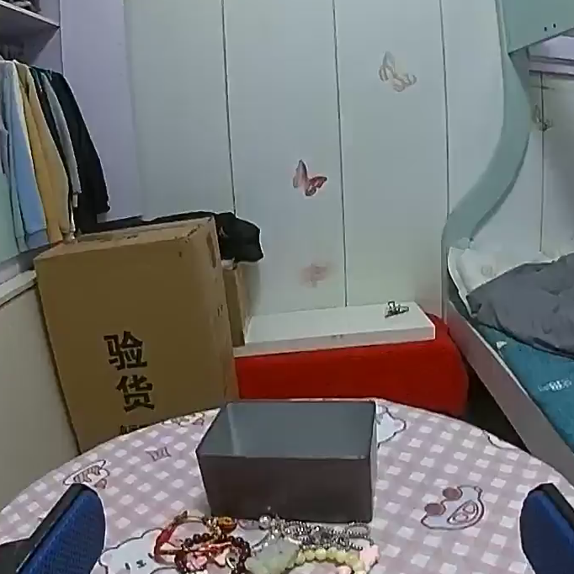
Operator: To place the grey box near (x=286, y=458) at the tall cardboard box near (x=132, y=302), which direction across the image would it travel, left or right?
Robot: Left
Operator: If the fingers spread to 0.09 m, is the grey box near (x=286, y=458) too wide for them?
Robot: Yes
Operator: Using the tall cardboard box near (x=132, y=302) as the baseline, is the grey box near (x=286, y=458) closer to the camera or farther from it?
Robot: Closer
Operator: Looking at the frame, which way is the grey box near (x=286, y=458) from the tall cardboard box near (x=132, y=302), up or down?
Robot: Down
